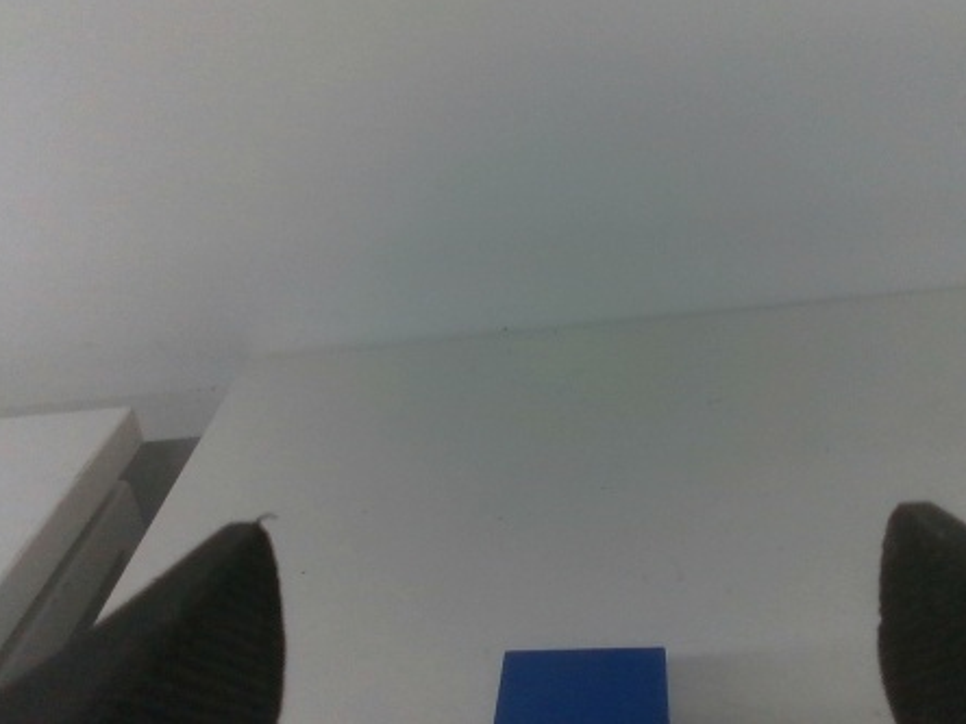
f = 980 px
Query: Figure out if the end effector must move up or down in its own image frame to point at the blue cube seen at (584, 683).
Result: Down in the wrist-cam view.
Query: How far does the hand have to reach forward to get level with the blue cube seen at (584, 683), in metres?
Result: 0.136 meters or so.
